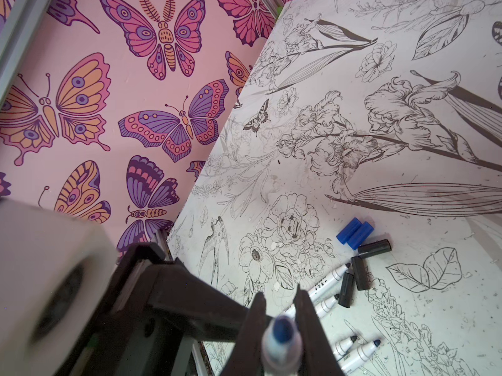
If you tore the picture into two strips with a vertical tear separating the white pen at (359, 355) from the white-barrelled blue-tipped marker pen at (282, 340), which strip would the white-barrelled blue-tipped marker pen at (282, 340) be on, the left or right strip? Left.
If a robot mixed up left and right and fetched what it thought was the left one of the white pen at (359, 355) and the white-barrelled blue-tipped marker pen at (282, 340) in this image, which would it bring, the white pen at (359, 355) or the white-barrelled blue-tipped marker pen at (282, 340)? The white pen.
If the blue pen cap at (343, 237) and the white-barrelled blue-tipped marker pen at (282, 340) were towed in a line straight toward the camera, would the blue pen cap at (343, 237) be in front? No.
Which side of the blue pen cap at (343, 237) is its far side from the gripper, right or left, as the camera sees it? Right.
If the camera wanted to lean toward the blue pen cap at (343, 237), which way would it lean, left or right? Right.
